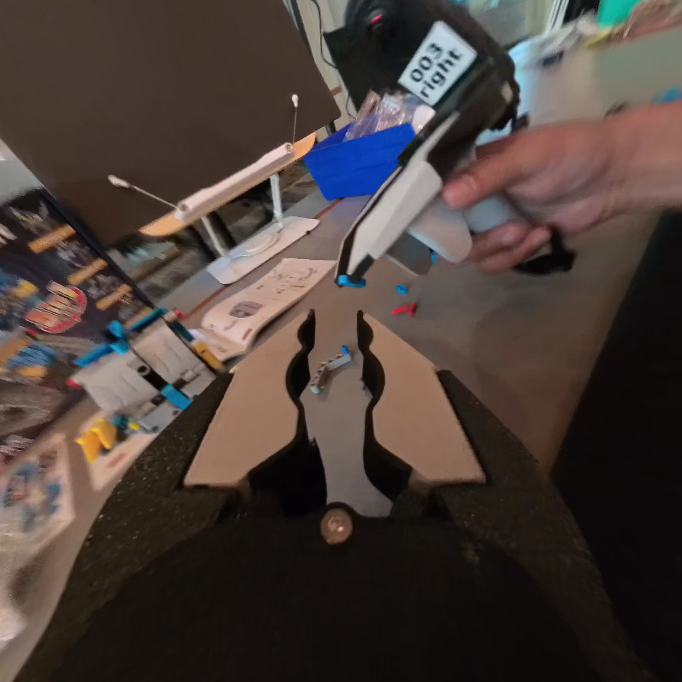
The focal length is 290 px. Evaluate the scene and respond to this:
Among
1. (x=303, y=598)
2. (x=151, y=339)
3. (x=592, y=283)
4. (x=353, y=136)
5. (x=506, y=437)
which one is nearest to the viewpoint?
(x=303, y=598)

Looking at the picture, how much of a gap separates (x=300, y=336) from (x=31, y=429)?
1.523ft

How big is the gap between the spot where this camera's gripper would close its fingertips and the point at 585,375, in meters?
0.16

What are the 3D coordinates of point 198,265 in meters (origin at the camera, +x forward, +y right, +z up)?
(3.157, -1.577, 0.837)

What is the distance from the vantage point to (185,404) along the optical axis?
204mm

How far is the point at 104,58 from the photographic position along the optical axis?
37.2 cm

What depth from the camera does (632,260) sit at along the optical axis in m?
0.23

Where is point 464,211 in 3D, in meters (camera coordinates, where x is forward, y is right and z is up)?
(0.188, 0.081, 0.085)

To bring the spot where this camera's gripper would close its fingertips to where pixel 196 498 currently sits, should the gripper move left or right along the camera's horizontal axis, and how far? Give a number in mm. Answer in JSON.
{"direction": "left", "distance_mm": 30}

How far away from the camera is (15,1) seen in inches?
13.33

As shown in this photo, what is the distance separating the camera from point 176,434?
0.07m

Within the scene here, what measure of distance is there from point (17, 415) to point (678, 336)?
61.6 cm

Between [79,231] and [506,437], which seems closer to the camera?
[506,437]

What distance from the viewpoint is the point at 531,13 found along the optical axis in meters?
4.21

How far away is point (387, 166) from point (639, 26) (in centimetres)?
80.1

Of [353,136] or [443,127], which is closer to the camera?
[443,127]

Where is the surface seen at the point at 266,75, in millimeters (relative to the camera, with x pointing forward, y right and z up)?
(445, -116, 413)

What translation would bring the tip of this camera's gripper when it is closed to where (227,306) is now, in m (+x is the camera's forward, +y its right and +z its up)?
(0.260, -0.164, 0.035)

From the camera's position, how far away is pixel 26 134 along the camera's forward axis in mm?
352

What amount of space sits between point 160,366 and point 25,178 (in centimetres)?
411.2

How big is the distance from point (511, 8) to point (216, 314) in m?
6.72

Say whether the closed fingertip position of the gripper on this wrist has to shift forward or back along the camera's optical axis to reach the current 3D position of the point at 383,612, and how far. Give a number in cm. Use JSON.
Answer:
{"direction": "back", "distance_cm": 11.1}

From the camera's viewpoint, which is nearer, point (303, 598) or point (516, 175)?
point (303, 598)

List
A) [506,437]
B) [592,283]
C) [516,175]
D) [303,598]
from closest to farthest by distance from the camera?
[303,598]
[506,437]
[516,175]
[592,283]

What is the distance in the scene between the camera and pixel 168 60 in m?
0.40

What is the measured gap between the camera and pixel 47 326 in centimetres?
35.2

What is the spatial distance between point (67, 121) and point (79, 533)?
1.559 ft
